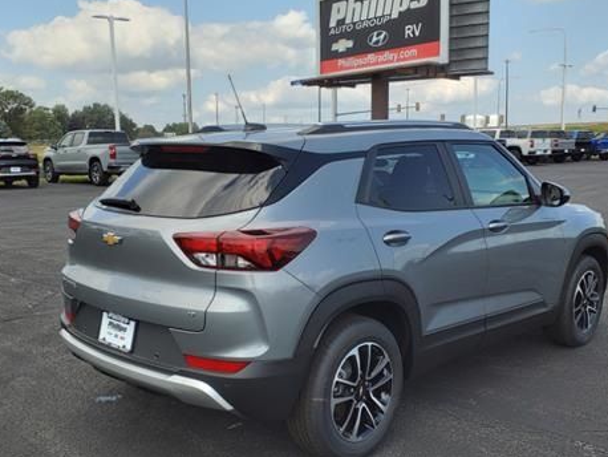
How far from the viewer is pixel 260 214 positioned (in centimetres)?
291

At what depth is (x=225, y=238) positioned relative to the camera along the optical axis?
2848 mm

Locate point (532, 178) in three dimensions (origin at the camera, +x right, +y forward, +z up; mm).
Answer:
(1616, 4558, 351)

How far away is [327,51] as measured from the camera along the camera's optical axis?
3248cm

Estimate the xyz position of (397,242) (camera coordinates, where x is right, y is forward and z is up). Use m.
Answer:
(0.48, 3.32, -0.07)

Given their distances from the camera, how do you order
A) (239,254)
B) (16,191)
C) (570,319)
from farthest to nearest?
1. (16,191)
2. (570,319)
3. (239,254)

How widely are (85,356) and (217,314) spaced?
1.03 metres

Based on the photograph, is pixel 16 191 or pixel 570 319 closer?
pixel 570 319

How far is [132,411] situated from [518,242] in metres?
2.67

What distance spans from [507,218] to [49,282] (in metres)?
5.28

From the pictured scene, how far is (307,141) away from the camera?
10.6 feet

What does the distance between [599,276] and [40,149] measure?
7903cm

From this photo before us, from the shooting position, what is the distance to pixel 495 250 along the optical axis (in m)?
3.98

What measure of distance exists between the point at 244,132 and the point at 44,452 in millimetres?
2047

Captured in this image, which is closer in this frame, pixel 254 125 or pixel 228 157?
pixel 228 157

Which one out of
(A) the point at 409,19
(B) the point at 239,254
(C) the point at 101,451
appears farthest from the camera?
(A) the point at 409,19

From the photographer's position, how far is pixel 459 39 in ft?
94.0

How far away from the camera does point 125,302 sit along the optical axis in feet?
10.3

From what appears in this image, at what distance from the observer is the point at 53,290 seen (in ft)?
22.5

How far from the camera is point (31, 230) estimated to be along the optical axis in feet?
38.3

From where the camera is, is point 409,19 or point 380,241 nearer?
point 380,241

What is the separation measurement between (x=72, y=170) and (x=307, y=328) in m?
23.3

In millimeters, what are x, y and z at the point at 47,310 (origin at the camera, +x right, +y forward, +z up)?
(-2488, 6131, -791)
